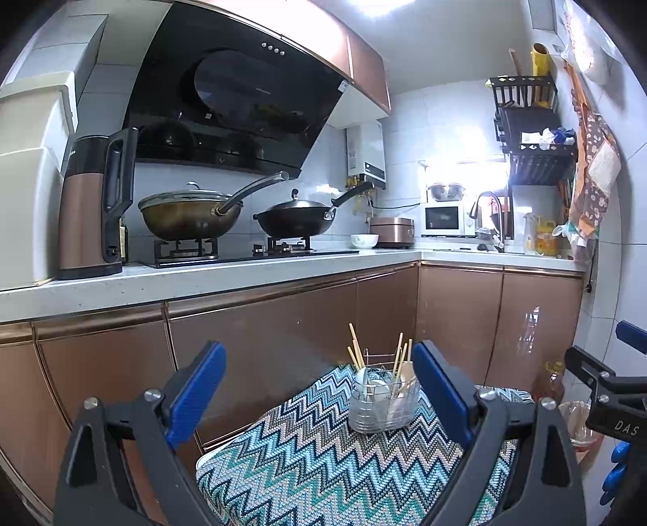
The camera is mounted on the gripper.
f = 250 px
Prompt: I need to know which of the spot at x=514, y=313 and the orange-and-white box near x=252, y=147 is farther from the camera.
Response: not in frame

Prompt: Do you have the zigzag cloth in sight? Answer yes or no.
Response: yes

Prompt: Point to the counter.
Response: x=227, y=279

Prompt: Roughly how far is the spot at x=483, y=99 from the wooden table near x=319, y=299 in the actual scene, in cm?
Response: no wooden table visible

